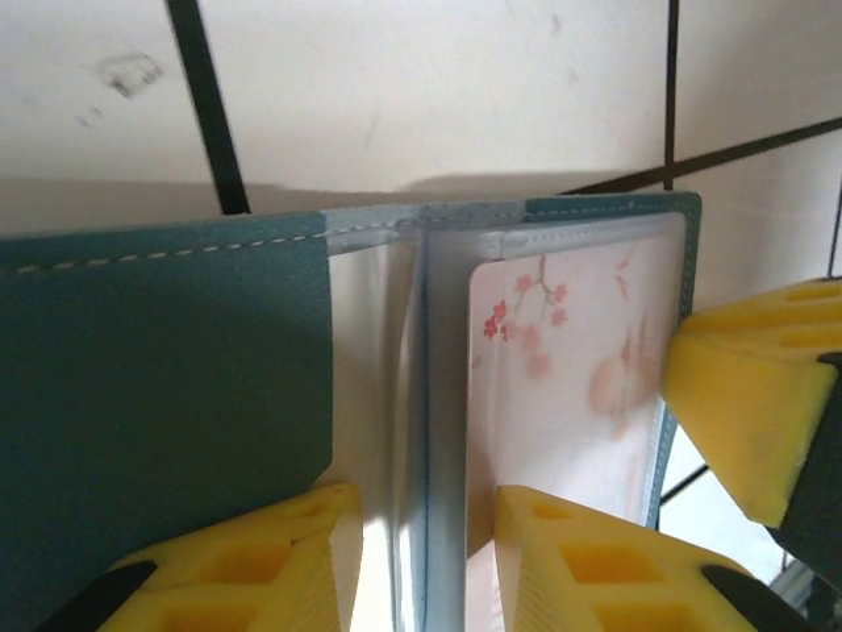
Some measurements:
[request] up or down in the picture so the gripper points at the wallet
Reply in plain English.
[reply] It has to go up to point at the wallet.
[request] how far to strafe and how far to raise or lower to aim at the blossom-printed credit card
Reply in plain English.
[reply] The offset is 27 millimetres right and 28 millimetres up.
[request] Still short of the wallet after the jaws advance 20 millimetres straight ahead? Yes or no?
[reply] no
